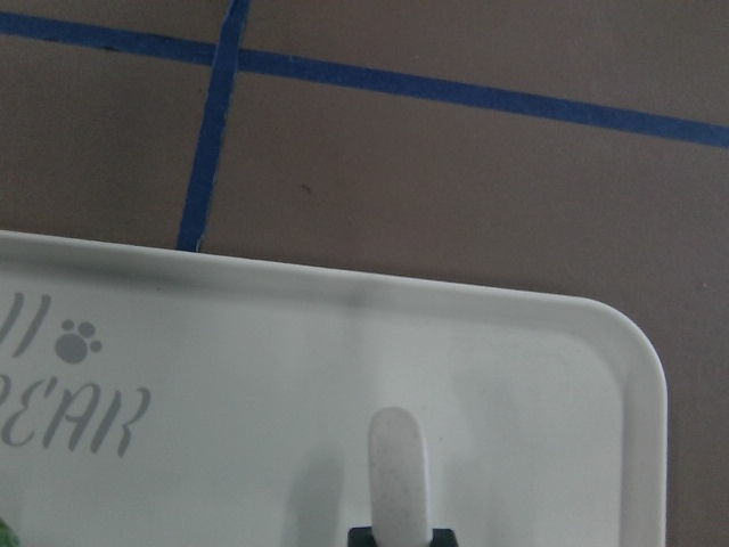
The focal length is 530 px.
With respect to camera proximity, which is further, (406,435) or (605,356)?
(605,356)

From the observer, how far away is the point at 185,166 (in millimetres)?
209

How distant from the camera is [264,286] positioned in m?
0.197

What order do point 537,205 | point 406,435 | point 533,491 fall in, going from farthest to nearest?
point 537,205
point 533,491
point 406,435

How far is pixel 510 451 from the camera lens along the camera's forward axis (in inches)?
7.66

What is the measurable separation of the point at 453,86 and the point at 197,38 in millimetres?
108

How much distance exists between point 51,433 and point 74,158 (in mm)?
103

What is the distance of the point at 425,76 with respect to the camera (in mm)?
223

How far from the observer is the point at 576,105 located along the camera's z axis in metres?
0.225

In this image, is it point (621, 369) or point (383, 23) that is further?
point (383, 23)

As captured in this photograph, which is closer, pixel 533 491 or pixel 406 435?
pixel 406 435

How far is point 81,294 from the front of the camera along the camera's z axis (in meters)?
0.194

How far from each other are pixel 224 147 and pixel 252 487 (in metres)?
0.129

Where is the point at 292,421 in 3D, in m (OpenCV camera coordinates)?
(-0.026, 0.052, 0.191)

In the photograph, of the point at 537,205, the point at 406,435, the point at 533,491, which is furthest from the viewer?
the point at 537,205

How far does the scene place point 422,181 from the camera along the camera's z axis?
0.703 feet

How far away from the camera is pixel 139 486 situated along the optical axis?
0.602 ft

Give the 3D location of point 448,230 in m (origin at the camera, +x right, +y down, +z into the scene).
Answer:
(0.033, -0.018, 0.211)

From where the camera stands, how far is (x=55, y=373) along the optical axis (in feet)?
0.617

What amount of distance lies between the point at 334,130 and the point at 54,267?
11.8cm

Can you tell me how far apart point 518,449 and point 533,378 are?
2.7 cm

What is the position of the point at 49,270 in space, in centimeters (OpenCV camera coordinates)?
(-11.5, -0.2, 19.3)

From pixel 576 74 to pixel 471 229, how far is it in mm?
85
